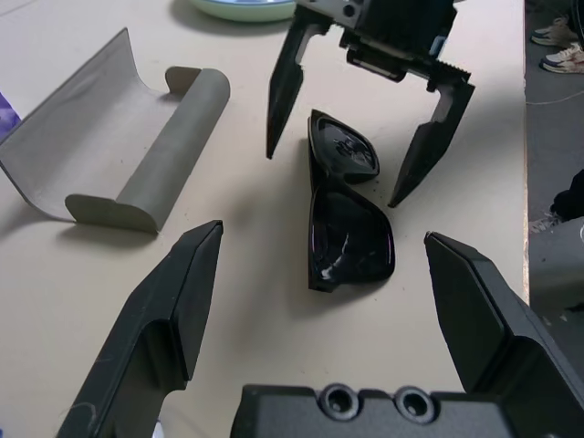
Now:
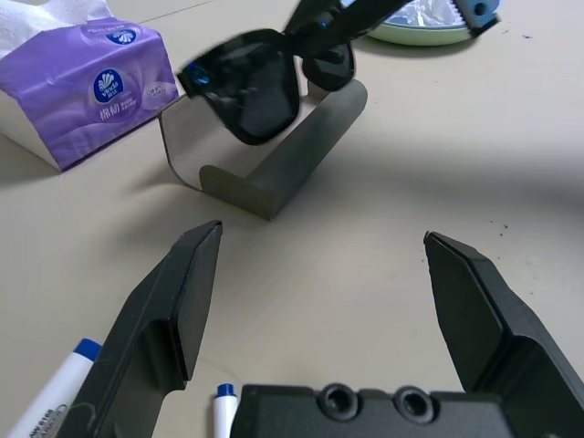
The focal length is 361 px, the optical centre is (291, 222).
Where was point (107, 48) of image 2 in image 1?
out of view
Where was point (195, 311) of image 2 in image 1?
on the gripper
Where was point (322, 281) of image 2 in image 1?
[222, 280]
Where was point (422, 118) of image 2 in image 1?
hidden
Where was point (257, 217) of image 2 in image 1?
[144, 234]
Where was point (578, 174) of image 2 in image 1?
hidden
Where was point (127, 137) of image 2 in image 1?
out of view
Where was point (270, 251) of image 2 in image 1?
hidden
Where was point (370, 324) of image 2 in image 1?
[276, 307]
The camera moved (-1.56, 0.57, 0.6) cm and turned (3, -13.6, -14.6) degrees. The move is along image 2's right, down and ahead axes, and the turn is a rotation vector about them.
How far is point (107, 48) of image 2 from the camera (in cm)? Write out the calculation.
In image 1: out of view, so can't triangulate
Depth by eye ≈ 25.6 cm
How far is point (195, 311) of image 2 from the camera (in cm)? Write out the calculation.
In image 1: it moves with the camera, so can't triangulate
Depth by eye ≈ 9.5 cm
